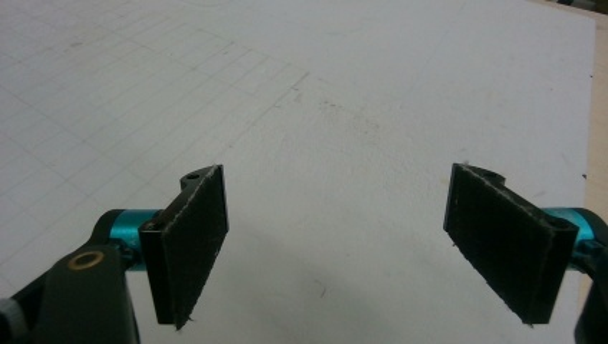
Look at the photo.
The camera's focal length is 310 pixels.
What's the distance from my viewpoint to point (459,247) in centimeters?
9.6 cm
Camera-wise, point (69,274) or point (413,175), which is closer?
point (69,274)
Estimate the distance from the camera to point (525,43). [centimeters]
29.0 cm
Estimate how far from the lens point (103,258) is. [centimeters]
6.1 cm
point (433,75) or point (33,141) nearer to camera
point (33,141)
Distance from point (413,175) to point (525,43) in centimeters?
21.4 cm
